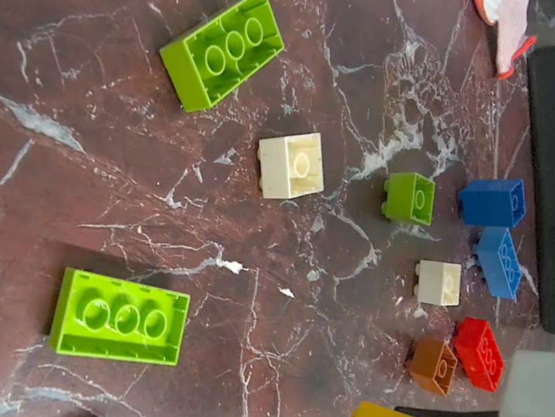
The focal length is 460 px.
> Judge whether pixel (422,281) lies more than 65 cm away from the camera.
[a] No
[b] Yes
[a]
> Looking at this photo, what's the depth of pixel (216,227)?
[a] 55 cm
[b] 25 cm
[b]
> For the log: distance between pixel (252,187) and pixel (422,281)?
[a] 21 cm
[b] 150 cm
[c] 78 cm
[d] 40 cm
[a]
